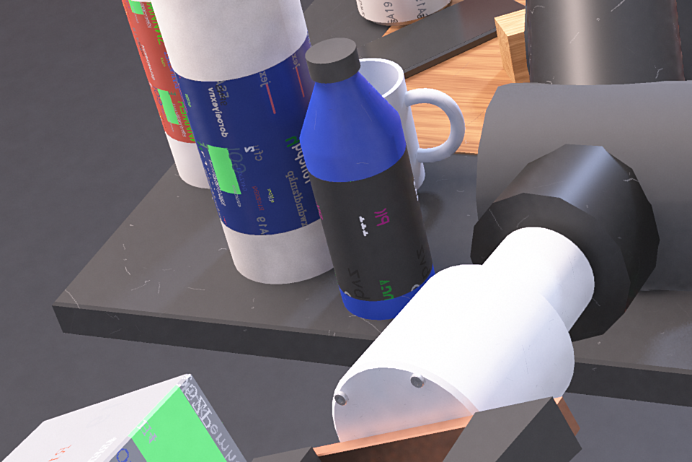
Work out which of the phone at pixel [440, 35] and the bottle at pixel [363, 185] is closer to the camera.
The bottle is the nearer one.
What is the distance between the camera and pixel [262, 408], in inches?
Roughly 91.7 in from the viewpoint.
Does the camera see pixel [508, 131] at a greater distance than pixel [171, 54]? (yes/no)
No
